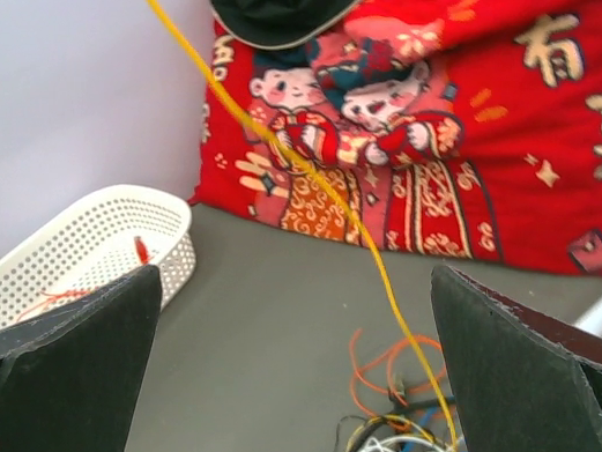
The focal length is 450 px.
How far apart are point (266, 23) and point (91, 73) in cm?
26.5

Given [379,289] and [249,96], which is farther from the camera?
[249,96]

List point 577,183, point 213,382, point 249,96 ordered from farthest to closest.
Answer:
1. point 249,96
2. point 213,382
3. point 577,183

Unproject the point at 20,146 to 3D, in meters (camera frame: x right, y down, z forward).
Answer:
(-0.390, -0.111, 0.626)

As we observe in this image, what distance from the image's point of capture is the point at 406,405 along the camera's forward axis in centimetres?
42.9

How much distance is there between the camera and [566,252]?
1.565 ft

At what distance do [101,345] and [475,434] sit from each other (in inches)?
3.68

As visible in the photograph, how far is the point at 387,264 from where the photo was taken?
57.1 centimetres

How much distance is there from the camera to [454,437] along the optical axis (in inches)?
15.63

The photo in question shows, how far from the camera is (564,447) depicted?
75 mm

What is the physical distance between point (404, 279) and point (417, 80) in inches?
9.14

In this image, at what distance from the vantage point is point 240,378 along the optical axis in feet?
1.643

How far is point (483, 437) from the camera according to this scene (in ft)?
0.356

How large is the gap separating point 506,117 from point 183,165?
56.0 centimetres

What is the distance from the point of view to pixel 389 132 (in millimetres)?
485

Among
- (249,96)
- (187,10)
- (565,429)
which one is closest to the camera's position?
(565,429)

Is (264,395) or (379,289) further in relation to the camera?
(379,289)

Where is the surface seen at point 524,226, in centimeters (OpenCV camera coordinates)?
(23.9, 0.0, 47.9)

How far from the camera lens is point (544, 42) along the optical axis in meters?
0.426

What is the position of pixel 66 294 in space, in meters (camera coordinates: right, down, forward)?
(-0.345, 0.100, 0.669)

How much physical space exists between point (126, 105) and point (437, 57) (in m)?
0.477

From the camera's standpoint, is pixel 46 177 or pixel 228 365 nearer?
pixel 228 365

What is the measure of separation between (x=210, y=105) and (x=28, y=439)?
0.687 meters
